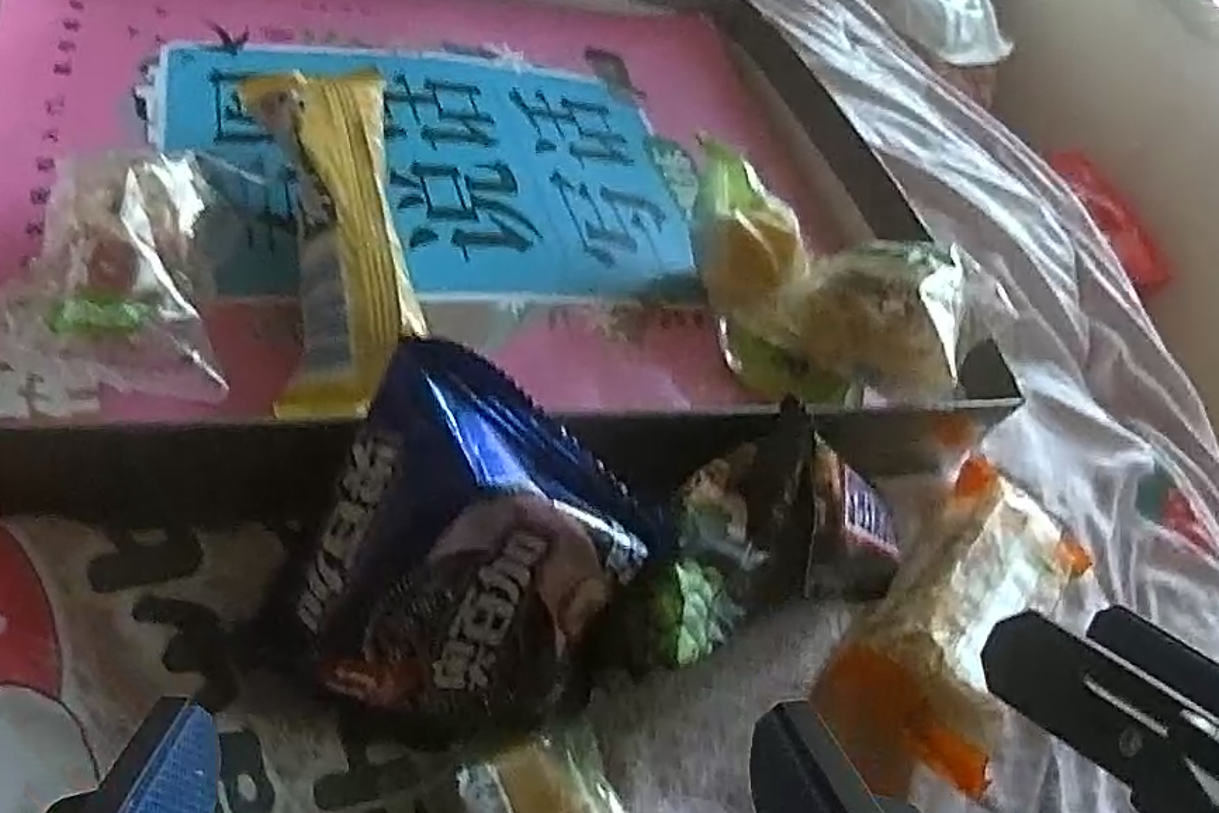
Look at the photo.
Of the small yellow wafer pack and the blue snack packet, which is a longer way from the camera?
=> small yellow wafer pack
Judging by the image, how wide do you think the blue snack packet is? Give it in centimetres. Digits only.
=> 5.1
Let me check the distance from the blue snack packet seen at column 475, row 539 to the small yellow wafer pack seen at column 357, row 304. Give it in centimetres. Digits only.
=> 6.0
